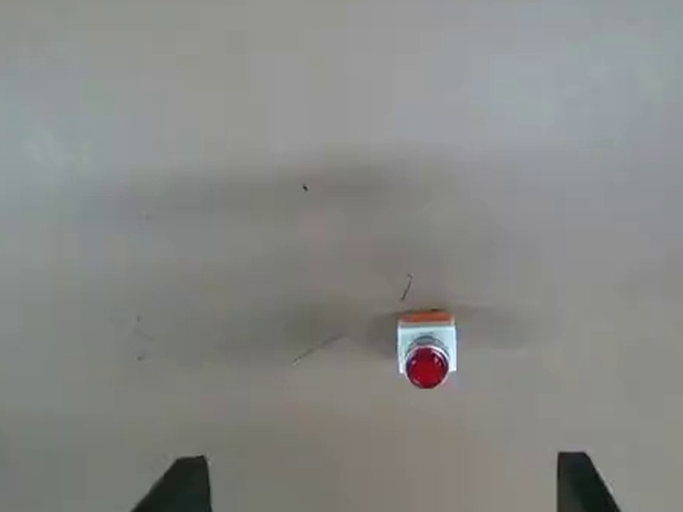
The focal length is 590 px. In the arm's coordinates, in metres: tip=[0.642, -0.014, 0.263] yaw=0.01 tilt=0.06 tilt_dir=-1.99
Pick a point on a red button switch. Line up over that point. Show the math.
Red button switch: at (428, 366)
Where the gripper would land: (420, 266)
Gap right in the image ~ 0.007 m
Gap up in the image ~ -0.044 m
Image right, in the arm's axes = (cos(yaw), sin(yaw)) = (cos(0.01), sin(0.01)) = (1.000, 0.010)
Image up, in the arm's axes = (-sin(yaw), cos(yaw)) = (-0.010, 1.000)
Move = gap right * image right + gap up * image up = 0.007 * (1.000, 0.010) + (-0.044) * (-0.010, 1.000) = (0.007, -0.044) m
Goal = tip + move = (0.642, -0.014) + (0.007, -0.044) = (0.649, -0.058) m
Distance to move = sqrt(0.007**2 + (-0.044)**2) = 0.045 m
Already lined up (within 0.02 m)? 0.045 >= 0.02, so no
